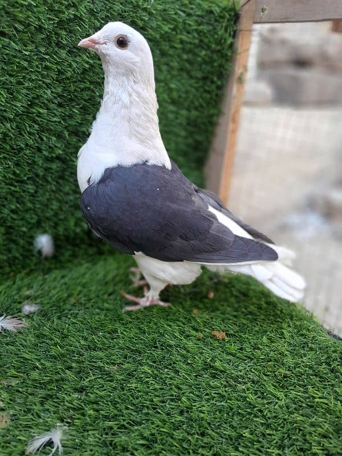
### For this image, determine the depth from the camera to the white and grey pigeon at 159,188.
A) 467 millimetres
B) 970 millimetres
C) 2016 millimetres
A

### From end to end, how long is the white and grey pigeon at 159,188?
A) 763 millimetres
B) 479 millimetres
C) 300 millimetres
C

